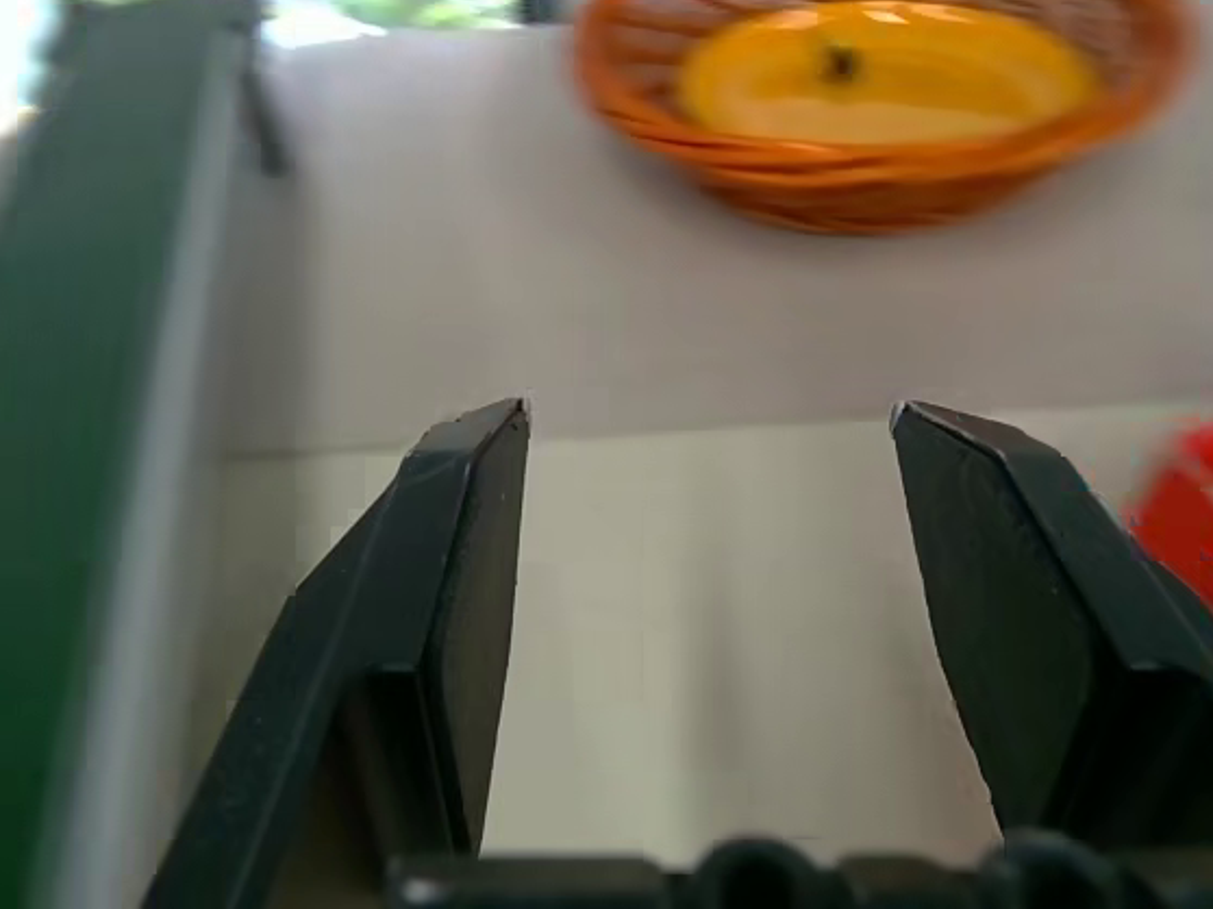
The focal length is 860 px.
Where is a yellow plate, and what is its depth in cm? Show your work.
Position in the image: (877, 70)
Edge pixels: (683, 71), (1092, 71)
Apparent span = 1092 - 683 = 409 px
Actual span ≈ 19.3 cm
Distance = focal length * actual span / apparent span = 860 * 19.3 / 409 = 40.6 cm
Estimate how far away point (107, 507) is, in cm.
19.5
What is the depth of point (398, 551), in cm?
6.6
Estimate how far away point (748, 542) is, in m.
0.27
